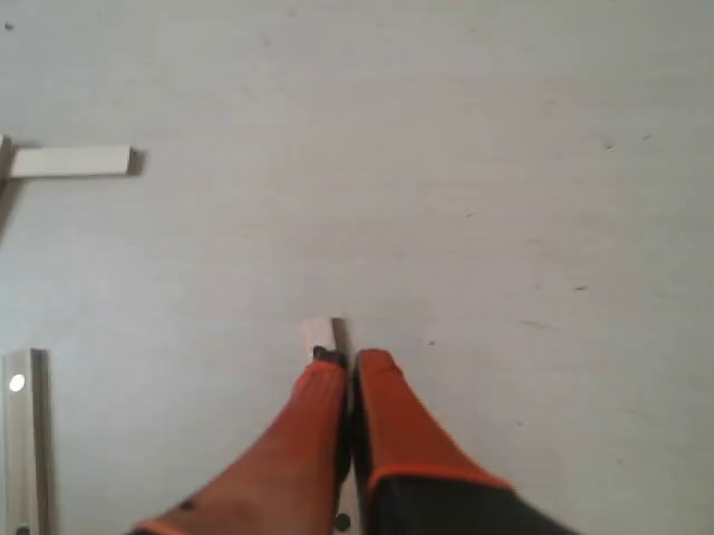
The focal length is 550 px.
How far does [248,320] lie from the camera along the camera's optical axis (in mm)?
293

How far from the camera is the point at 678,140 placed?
282mm

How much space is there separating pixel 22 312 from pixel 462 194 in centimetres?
25.8

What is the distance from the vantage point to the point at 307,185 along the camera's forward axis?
12.33 inches

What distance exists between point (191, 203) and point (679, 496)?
0.282m

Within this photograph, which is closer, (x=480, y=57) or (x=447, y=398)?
(x=447, y=398)

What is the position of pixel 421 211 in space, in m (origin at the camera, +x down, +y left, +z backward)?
(-0.017, -0.035, -0.295)

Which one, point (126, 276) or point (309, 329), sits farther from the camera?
point (126, 276)

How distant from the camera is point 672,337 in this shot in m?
0.252

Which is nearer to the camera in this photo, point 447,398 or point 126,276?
point 447,398

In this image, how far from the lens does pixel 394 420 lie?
87mm

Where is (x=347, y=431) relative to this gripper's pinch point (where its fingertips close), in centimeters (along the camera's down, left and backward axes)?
(0.5, 0.1, 1.2)

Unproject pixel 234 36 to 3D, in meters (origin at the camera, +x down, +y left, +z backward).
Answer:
(-0.135, 0.079, -0.361)

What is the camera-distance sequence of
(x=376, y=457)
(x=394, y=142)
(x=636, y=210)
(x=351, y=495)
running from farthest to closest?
(x=394, y=142) → (x=636, y=210) → (x=351, y=495) → (x=376, y=457)

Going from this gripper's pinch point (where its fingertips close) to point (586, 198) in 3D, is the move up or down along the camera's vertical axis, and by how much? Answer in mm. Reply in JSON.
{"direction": "up", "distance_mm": 54}

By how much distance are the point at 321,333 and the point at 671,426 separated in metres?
0.163

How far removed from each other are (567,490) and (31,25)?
45.0 centimetres

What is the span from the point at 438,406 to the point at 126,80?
0.934 feet

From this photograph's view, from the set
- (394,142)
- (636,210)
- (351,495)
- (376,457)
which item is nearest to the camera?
(376,457)

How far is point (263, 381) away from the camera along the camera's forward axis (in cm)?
28.1

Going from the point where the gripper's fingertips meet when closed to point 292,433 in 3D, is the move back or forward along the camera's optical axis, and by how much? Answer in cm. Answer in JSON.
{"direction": "back", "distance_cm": 3.8}

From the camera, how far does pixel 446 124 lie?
31.0 centimetres

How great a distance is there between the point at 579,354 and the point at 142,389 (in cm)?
22.1

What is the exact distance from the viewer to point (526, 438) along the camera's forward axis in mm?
250

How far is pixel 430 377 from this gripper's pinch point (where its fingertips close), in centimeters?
15.4

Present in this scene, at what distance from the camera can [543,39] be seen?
0.316 metres

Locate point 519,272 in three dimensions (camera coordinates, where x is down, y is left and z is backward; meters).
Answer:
(0.015, -0.082, -0.275)
